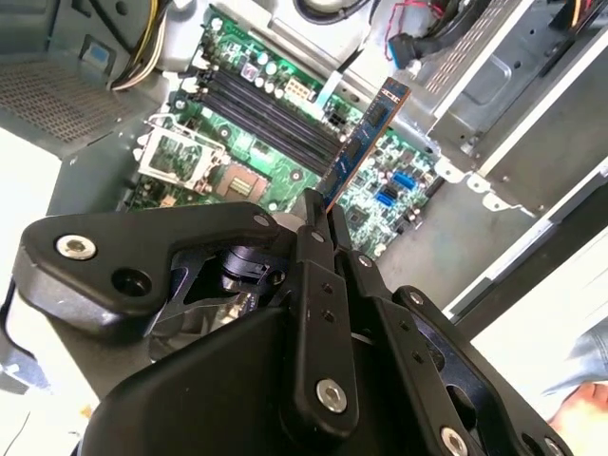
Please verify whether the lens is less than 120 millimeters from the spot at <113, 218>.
Yes
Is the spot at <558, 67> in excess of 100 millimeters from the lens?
Yes
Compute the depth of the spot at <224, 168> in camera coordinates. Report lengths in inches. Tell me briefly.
The spot at <224, 168> sits 13.8 inches from the camera.
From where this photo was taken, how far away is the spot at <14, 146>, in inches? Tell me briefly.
The z-distance from the camera to the spot at <14, 146> is 7.8 inches.
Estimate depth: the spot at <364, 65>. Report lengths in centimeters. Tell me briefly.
The camera is separated from the spot at <364, 65> by 31.8 centimeters.
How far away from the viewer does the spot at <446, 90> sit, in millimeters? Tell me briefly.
In this image, the depth of the spot at <446, 90> is roughly 204 millimeters.
